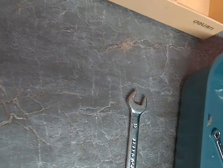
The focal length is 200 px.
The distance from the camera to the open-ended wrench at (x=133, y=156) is 9 inches.
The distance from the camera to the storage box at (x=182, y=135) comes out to 10 inches.
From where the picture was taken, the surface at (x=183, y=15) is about 10 inches away.
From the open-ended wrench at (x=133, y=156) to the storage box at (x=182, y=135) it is 3 inches.
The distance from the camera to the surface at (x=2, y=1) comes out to 9 inches.
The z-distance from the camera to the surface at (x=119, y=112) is 10 inches.
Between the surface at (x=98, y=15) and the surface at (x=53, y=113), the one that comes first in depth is the surface at (x=53, y=113).
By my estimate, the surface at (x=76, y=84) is 9 inches from the camera.
